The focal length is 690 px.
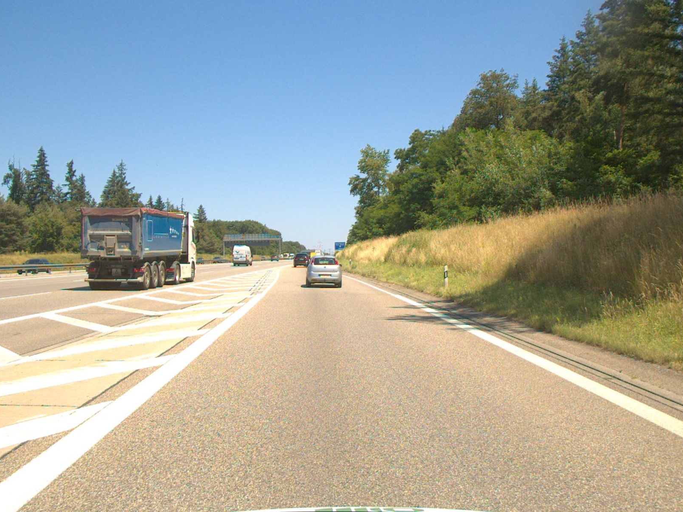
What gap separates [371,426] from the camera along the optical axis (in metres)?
6.16

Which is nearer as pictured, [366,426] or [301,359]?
[366,426]

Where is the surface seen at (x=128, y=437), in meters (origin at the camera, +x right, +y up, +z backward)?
(-1.82, -1.47, -5.85)

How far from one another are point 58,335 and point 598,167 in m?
43.7

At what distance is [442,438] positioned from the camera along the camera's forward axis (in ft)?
19.7

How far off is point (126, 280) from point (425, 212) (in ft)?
154

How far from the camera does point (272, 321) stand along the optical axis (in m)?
16.2

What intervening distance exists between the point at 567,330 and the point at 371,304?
9656 millimetres

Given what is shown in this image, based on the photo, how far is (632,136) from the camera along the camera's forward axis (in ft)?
164

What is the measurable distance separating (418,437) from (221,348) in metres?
6.24

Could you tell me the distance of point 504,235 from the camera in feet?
92.4

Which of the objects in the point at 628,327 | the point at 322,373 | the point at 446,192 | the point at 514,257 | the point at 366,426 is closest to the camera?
the point at 366,426

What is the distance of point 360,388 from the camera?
807 centimetres

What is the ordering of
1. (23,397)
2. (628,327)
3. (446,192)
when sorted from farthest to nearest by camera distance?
1. (446,192)
2. (628,327)
3. (23,397)

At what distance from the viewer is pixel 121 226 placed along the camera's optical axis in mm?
27212

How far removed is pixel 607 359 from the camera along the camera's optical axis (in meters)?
10.1

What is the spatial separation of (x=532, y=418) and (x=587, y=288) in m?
11.4

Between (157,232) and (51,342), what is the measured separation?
757 inches

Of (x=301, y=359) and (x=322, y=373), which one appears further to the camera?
(x=301, y=359)

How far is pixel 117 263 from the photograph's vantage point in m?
27.9

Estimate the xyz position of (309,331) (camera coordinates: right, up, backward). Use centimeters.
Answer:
(-65, -147, -1411)

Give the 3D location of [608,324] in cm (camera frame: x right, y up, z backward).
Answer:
(508, -124, -1318)

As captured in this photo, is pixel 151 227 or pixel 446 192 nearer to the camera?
pixel 151 227
